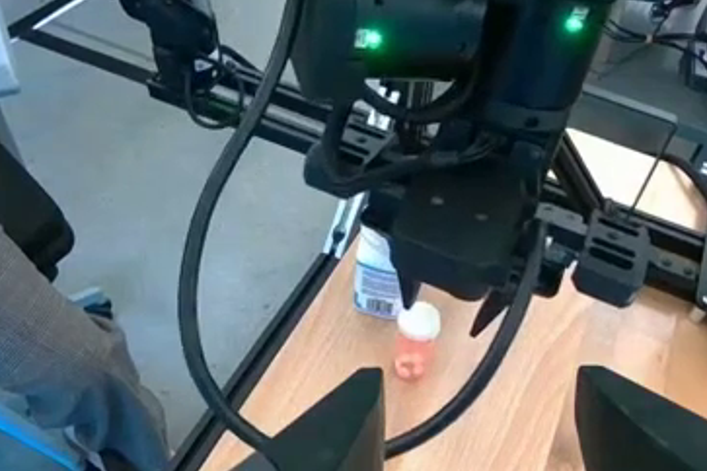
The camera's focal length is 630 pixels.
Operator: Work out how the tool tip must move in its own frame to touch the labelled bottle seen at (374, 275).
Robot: Left 4.7 centimeters, down 9.1 centimeters, forward 31.8 centimeters
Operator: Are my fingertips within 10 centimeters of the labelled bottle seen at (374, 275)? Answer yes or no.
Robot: No
